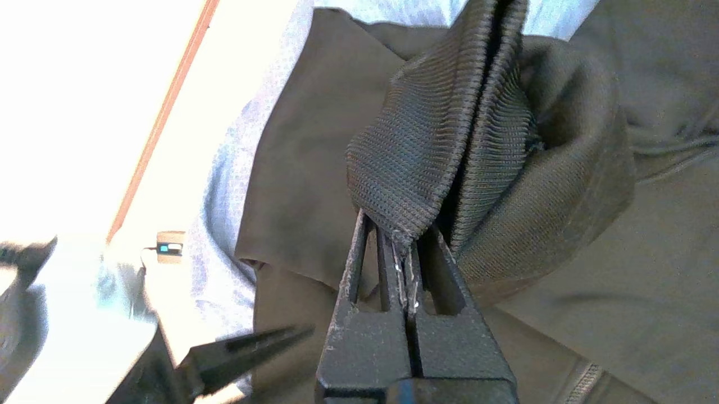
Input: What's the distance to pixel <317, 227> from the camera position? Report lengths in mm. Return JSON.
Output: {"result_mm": 307}
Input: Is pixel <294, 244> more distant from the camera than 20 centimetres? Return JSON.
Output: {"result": true}
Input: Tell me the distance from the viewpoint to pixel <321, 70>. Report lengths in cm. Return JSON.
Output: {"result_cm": 30.1}
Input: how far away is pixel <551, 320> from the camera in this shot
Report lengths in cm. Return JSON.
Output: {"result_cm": 24.0}
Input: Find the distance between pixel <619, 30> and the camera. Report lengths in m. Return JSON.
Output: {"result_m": 0.214}
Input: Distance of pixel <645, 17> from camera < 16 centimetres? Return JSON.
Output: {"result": false}
